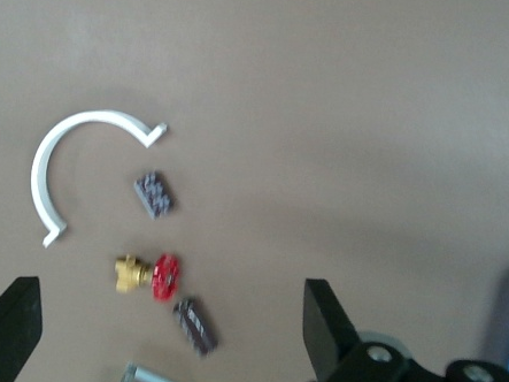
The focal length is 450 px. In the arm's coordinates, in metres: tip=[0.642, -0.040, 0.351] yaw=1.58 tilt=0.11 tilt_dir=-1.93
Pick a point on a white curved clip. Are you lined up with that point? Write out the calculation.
White curved clip: at (118, 119)
Going straight down, the gripper lands at: (224, 173)
Gap right in the picture ≈ -0.118 m
Gap up in the picture ≈ 0.065 m
Picture right, in the arm's axes = (cos(yaw), sin(yaw)) = (cos(1.58), sin(1.58)) = (-0.009, 1.000)
Picture up, in the arm's axes = (-sin(yaw), cos(yaw)) = (-1.000, -0.009)
Move = gap right × picture right + gap up × picture up = -0.118 × (-0.009, 1.000) + 0.065 × (-1.000, -0.009) = (-0.064, -0.119) m
Target = tip + move = (0.642, -0.040) + (-0.064, -0.119) = (0.578, -0.159) m
Distance to move = √((-0.064)² + (-0.119)²) = 0.135 m
Lined up (within 0.02 m)? 0.135 ≥ 0.02, so no
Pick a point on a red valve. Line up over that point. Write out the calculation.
Red valve: at (164, 280)
Going straight down, the gripper lands at: (224, 173)
Gap right in the picture ≈ -0.065 m
Gap up in the picture ≈ -0.113 m
Picture right, in the arm's axes = (cos(yaw), sin(yaw)) = (cos(1.58), sin(1.58)) = (-0.009, 1.000)
Picture up, in the arm's axes = (-sin(yaw), cos(yaw)) = (-1.000, -0.009)
Move = gap right × picture right + gap up × picture up = -0.065 × (-0.009, 1.000) + (-0.113) × (-1.000, -0.009) = (0.114, -0.064) m
Target = tip + move = (0.642, -0.040) + (0.114, -0.064) = (0.756, -0.104) m
Distance to move = √(0.114² + (-0.064)²) = 0.131 m
Lined up before moving (within 0.02 m)? 0.131 ≥ 0.02, so no
